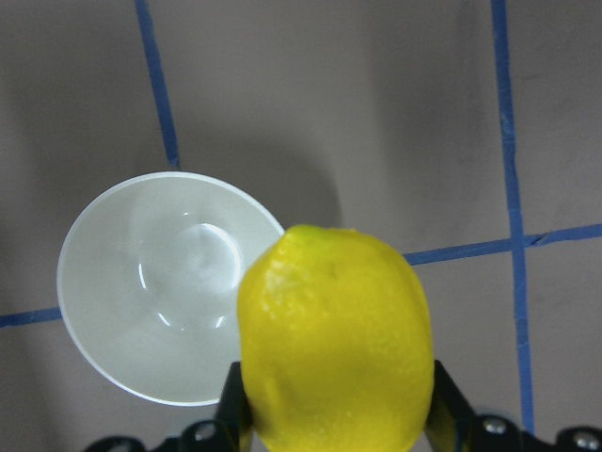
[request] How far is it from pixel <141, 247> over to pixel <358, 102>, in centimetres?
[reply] 19.1 cm
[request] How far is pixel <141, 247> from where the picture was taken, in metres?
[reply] 0.322 m
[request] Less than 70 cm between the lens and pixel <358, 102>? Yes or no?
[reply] yes
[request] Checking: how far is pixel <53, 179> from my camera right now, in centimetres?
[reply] 32.6 cm
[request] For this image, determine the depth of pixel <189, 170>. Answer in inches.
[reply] 12.8 in
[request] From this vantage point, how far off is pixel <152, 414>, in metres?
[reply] 0.365 m
